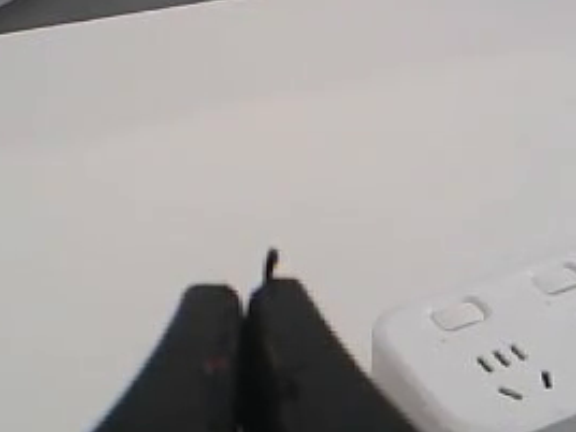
Is it more than 1 metre from the camera to the point at column 52, row 263? Answer yes or no.
No.

Please verify whether the lens is less than 1 metre from the point at column 192, row 84. Answer yes or no.
Yes.

camera to the point at column 284, row 67 distance pls
(in m) Digits only.
0.614

